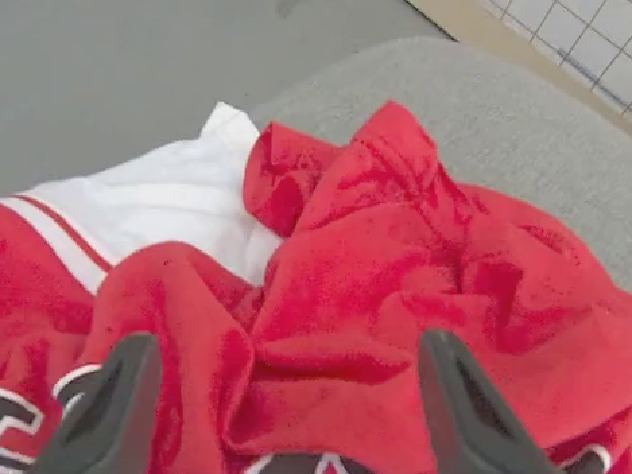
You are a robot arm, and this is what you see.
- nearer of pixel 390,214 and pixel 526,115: Pixel 390,214
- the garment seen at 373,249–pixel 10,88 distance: 0.70 metres
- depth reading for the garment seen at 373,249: 0.20 metres
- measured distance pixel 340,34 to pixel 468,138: 0.66 metres
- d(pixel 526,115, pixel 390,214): 0.18 metres
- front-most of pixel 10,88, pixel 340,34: Pixel 10,88
